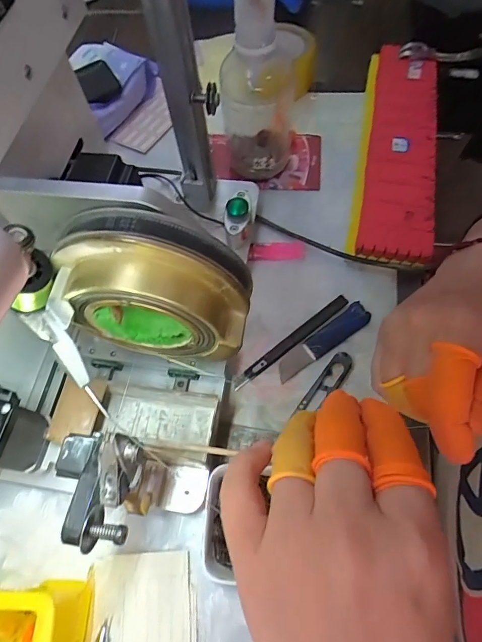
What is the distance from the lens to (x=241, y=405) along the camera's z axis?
359 mm

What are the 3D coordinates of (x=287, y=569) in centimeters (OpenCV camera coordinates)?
(1.5, 8.0, 12.6)

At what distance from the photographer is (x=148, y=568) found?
0.301 meters

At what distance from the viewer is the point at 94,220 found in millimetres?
208

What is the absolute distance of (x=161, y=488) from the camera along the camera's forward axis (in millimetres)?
313

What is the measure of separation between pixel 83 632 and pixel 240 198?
388 millimetres

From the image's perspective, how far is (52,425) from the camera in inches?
11.77

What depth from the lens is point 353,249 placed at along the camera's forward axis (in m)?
0.404

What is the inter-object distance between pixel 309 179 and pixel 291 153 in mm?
48

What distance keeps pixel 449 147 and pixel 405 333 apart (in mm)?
821

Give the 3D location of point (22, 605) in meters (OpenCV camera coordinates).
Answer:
(-0.135, 0.177, 0.242)

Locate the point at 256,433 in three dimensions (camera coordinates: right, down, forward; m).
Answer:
(0.014, 0.099, 0.345)

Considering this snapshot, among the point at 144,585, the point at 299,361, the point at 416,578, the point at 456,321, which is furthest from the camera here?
the point at 299,361

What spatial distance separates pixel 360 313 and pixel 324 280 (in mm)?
55

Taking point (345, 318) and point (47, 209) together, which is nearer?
point (47, 209)

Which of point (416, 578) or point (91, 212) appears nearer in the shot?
point (416, 578)

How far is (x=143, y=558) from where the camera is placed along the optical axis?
304 millimetres

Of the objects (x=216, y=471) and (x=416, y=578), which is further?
(x=216, y=471)

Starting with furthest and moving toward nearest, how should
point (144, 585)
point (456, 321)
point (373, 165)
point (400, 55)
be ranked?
point (400, 55), point (373, 165), point (144, 585), point (456, 321)

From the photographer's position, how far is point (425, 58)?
495 millimetres

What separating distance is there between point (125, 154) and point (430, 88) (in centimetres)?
39.2

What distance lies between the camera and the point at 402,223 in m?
0.407

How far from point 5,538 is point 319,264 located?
38.1 cm
